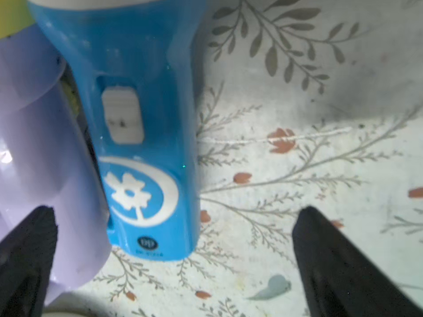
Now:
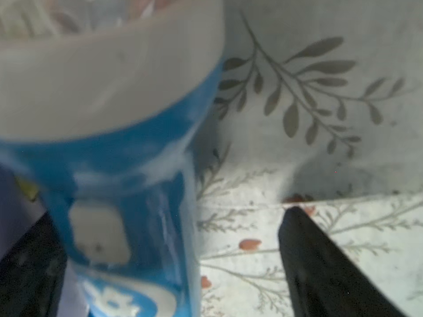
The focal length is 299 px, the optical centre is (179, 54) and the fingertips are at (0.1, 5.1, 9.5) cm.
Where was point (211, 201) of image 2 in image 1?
[209, 136]
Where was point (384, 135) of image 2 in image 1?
[347, 73]
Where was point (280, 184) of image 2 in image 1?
[265, 119]
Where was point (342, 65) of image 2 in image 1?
[309, 12]
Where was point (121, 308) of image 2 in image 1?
[136, 196]
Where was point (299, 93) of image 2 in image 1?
[277, 36]
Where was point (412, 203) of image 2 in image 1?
[376, 136]
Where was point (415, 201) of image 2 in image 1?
[378, 134]
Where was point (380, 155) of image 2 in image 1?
[345, 91]
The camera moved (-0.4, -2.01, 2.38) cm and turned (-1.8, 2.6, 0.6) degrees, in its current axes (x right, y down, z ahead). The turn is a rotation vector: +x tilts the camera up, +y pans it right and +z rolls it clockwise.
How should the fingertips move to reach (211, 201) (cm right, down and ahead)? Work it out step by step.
In image 1: (209, 136)
Lens distortion: small
Corrected for the turn = (209, 136) rotated by (1.8, -2.6, -0.6) degrees = (196, 125)
Parallax in y = 125 - 201 = -76 px
Pixels from centre = 125 - 54 = 71 px
Depth = (focal length * move down - pixels from centre * move ahead) / parallax = (299 * (-2.01) - 71 * 2.38) / (-76) = (-600.99 - 168.98) / (-76) = -769.97 / (-76) = 10.1 cm
Right of the camera ~ 1.1 cm
Down from the camera ~ 4.6 cm
Offset = (right, down, depth) - fingertips = (1.1, 4.6, 10.1) - (0.1, 5.1, 9.5) = (1.0, -0.5, 0.6) cm
Between the fingers? maybe
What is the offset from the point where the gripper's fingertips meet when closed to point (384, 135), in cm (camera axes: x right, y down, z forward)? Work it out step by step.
In image 1: (347, 73)
Lens distortion: small
Corrected for the turn = (347, 73) rotated by (1.8, -2.6, -0.6) degrees = (329, 62)
Parallax in y = 62 - 135 = -73 px
Pixels from centre = 62 - 54 = 8 px
Depth = (focal length * move down - pixels from centre * move ahead) / parallax = (299 * (-2.01) - 8 * 2.38) / (-73) = (-600.99 - 19.04) / (-73) = -620.03 / (-73) = 8.5 cm
Right of the camera ~ 5.8 cm
Down from the camera ~ 2.1 cm
Offset = (right, down, depth) - fingertips = (5.8, 2.1, 8.5) - (0.1, 5.1, 9.5) = (5.7, -3.0, -1.0) cm
Between the fingers? no
